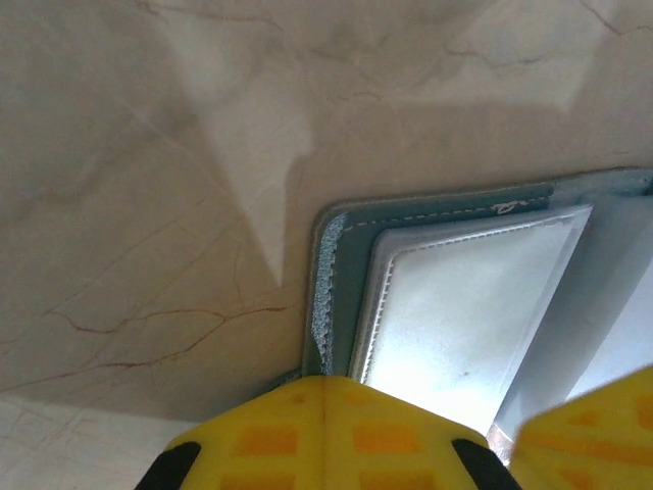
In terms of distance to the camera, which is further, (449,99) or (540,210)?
(540,210)

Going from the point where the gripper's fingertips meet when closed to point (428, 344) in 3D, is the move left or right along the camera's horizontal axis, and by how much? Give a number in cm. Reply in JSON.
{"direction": "right", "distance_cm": 2.5}

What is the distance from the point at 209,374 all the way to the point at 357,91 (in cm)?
6.0

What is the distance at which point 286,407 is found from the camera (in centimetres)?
7.4

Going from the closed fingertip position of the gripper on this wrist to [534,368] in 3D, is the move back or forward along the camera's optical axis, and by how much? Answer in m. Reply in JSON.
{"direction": "forward", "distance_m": 0.038}

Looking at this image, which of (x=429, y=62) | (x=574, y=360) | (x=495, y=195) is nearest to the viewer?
(x=429, y=62)

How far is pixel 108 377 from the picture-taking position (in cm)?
7.0

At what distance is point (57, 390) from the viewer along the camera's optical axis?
0.221 ft

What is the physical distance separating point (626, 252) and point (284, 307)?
90 millimetres

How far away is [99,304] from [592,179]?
4.39 inches

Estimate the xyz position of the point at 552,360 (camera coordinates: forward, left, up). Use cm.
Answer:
(12.6, -7.4, -3.6)

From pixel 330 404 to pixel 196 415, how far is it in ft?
0.102

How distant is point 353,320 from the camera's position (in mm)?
85

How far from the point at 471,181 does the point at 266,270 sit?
4.7 cm

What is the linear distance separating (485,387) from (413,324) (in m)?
0.053

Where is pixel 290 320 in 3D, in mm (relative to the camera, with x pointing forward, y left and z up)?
(82, 6, -15)

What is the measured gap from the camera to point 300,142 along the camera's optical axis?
6.3 cm

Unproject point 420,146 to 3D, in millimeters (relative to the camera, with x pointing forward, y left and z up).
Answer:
(74, -18, 18)

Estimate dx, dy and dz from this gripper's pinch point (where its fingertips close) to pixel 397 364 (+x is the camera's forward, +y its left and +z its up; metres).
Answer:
(0.003, -0.017, 0.007)

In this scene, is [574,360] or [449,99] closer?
[449,99]

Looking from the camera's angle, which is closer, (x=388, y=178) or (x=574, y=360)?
(x=388, y=178)

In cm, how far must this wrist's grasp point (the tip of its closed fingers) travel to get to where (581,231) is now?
7.7

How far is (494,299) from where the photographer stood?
9.8 centimetres

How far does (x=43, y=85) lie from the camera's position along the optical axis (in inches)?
1.79

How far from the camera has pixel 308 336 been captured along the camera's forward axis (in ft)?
0.278

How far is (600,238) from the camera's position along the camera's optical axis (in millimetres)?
105

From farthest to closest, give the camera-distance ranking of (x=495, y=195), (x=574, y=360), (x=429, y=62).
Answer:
(x=574, y=360)
(x=495, y=195)
(x=429, y=62)
